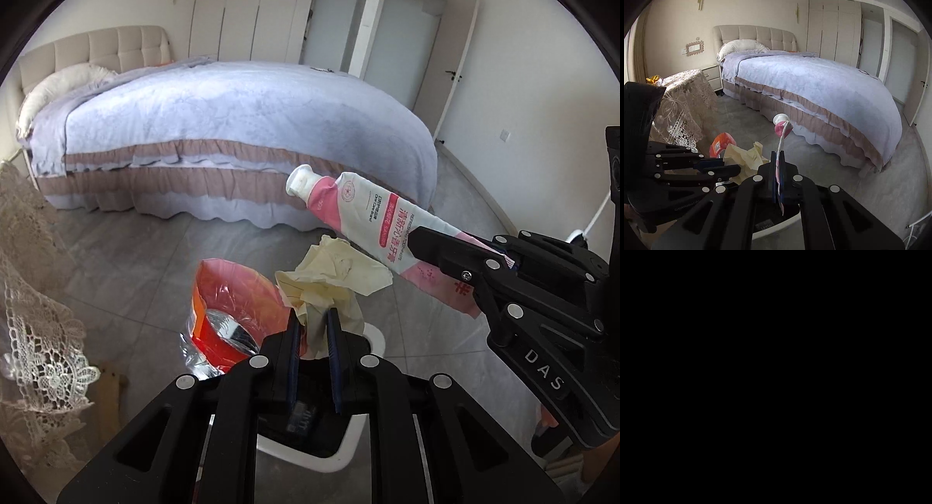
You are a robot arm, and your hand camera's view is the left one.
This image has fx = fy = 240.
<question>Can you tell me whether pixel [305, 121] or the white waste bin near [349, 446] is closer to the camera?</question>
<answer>The white waste bin near [349, 446]</answer>
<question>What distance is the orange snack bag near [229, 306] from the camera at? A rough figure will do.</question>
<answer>Around 4 inches</answer>
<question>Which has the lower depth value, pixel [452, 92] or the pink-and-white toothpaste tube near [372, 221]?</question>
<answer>The pink-and-white toothpaste tube near [372, 221]</answer>
